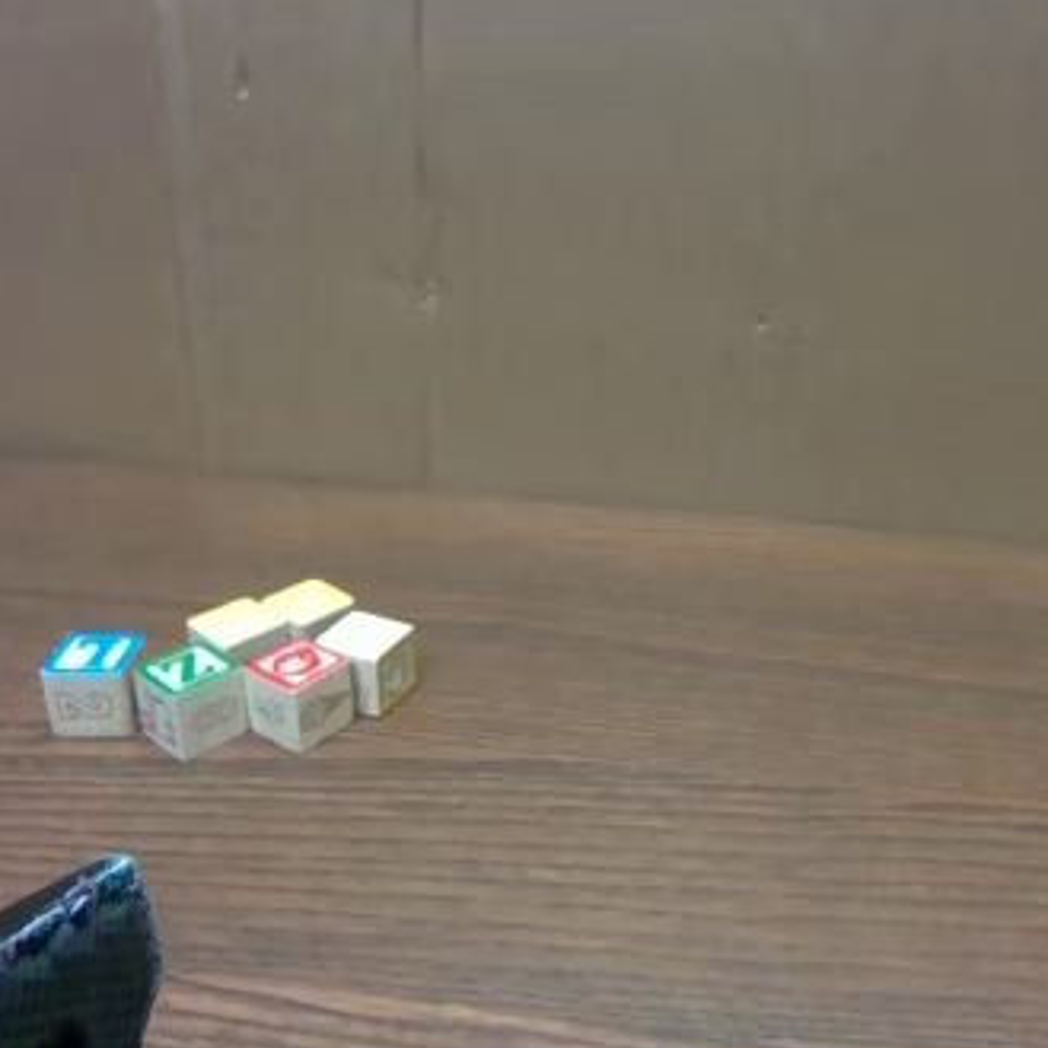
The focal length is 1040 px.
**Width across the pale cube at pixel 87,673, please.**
about 0.033 meters

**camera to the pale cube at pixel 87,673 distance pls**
about 0.393 meters

